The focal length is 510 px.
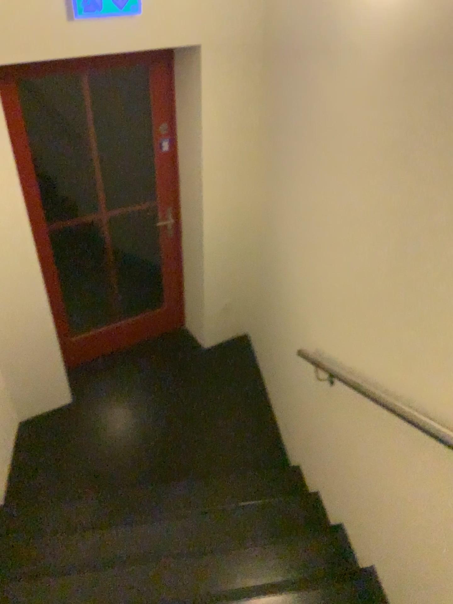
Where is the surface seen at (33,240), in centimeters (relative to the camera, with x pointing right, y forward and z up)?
(-101, 266, 29)

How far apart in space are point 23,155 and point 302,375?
1.79 m

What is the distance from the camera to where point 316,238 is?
2.28m

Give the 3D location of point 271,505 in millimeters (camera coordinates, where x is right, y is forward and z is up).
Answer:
(225, 2496, -1030)

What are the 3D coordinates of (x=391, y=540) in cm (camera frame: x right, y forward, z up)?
(57, 175, -85)

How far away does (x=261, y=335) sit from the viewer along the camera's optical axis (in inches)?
138

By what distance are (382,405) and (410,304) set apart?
0.43 m

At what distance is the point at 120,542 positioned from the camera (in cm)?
224

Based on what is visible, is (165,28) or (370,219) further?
(165,28)

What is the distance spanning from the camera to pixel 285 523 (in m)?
2.31

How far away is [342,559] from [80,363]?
2.27 m

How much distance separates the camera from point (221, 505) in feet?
8.22

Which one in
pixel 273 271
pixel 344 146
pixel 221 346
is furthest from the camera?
pixel 221 346

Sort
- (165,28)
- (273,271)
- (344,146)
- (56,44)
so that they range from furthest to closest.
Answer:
1. (273,271)
2. (165,28)
3. (56,44)
4. (344,146)

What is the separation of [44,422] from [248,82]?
2.41 m

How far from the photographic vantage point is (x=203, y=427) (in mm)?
3229

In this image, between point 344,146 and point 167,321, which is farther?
point 167,321

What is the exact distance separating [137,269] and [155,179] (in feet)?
4.18

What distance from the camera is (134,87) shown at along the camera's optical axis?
13.2ft

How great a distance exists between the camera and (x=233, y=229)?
136 inches

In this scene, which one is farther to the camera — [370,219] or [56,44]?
[56,44]

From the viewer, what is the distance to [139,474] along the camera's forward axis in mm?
2836

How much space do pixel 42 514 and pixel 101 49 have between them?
224cm
